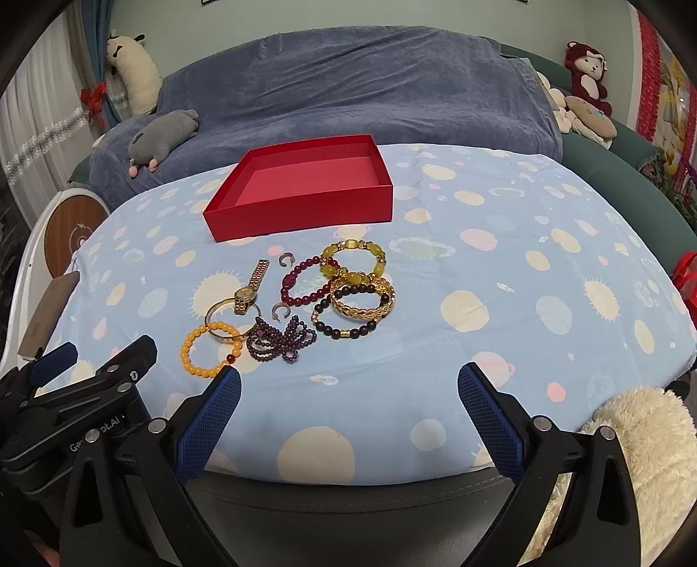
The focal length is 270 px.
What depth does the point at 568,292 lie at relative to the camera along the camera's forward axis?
0.753ft

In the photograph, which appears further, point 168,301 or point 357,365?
point 168,301

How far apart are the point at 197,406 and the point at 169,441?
1.8 centimetres

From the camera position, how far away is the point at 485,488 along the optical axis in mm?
128

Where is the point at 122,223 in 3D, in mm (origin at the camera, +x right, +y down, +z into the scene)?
(-536, -164, 450)

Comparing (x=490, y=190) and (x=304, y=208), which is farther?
(x=490, y=190)

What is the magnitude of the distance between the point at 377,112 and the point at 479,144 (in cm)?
43.0

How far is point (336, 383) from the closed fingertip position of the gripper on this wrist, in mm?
75

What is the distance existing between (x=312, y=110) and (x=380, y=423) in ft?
4.129

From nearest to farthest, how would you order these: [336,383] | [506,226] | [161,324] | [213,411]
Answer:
[213,411] → [336,383] → [161,324] → [506,226]

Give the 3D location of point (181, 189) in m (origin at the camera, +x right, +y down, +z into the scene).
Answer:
(-0.392, -0.242, 0.505)

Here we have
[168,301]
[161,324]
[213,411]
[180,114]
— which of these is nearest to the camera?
[213,411]

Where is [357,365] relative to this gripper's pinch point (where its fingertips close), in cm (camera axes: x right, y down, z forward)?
(0.4, 1.9, 7.5)

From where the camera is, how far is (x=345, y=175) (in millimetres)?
426

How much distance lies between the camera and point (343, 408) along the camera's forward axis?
0.599 ft

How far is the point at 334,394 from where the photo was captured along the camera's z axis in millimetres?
190

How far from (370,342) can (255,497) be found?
15.1cm

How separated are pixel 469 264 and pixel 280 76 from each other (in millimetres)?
1371

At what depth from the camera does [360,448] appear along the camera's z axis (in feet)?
0.531

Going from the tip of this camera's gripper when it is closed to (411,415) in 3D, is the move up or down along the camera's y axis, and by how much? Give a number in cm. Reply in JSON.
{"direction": "down", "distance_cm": 5.0}

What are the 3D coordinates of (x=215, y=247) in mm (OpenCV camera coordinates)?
(-179, -61, 326)

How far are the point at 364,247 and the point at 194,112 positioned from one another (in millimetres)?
1460

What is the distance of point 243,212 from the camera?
0.304 m

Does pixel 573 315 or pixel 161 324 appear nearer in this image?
pixel 573 315

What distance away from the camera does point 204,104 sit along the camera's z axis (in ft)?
3.537

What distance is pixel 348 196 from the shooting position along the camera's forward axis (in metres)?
0.299

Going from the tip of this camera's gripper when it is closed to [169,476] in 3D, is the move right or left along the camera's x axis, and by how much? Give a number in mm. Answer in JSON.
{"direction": "left", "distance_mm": 46}
